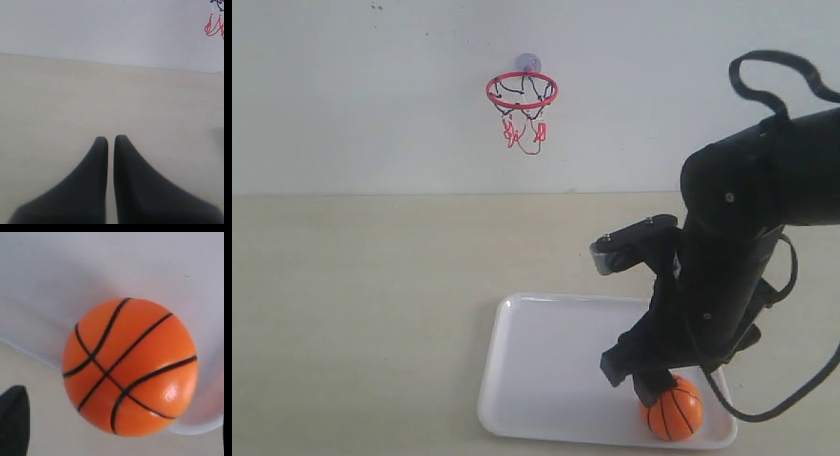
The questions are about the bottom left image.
how wide would u say the orange ball @ (130, 367) is
Tell me briefly. Answer: I'd estimate 5.4 centimetres.
Along the viewing direction, how far away is the orange ball @ (130, 367)? Tell me briefly. Answer: Somewhere near 13.9 centimetres.
